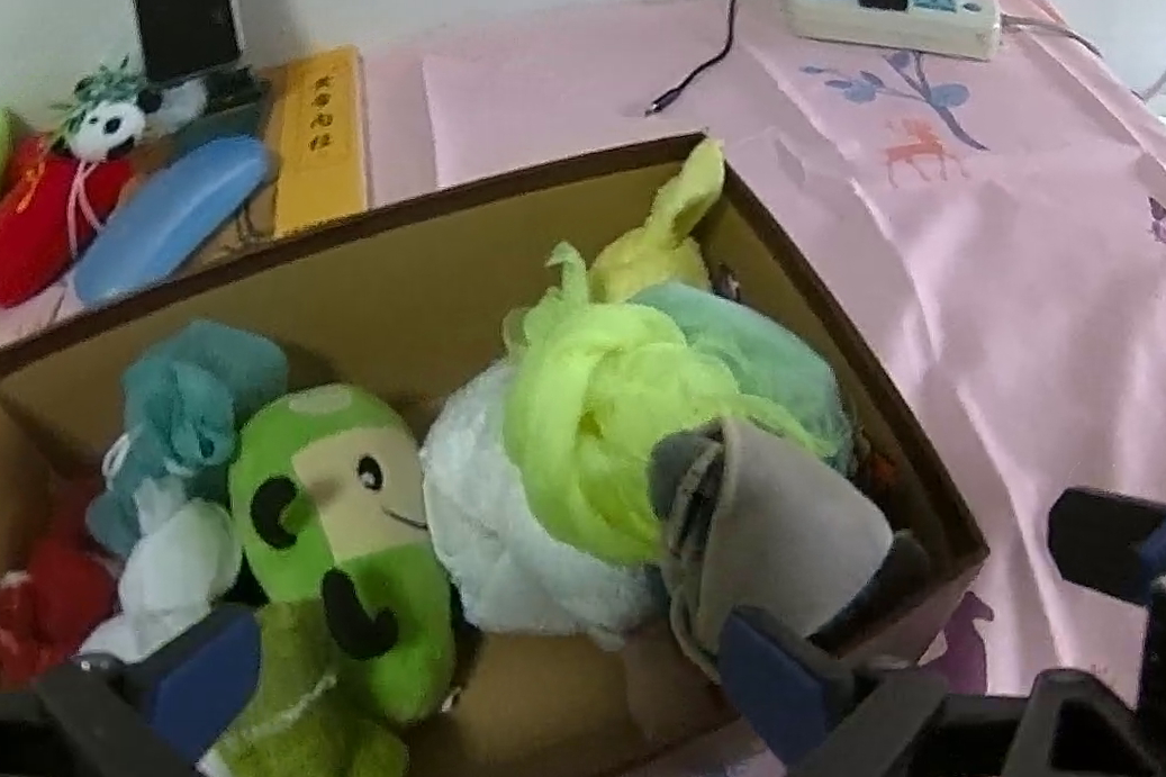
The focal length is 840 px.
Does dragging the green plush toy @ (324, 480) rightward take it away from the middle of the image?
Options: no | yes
no
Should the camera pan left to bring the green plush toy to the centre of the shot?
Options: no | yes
yes
